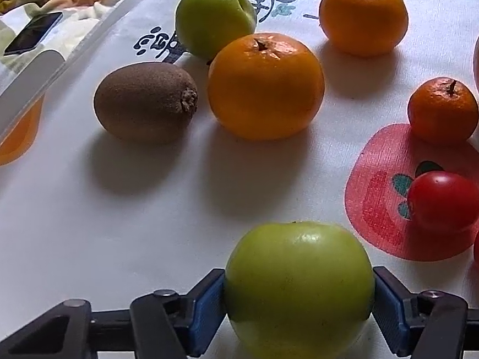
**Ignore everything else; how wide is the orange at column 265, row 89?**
5.9cm

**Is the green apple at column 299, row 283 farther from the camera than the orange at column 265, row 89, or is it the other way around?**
the orange

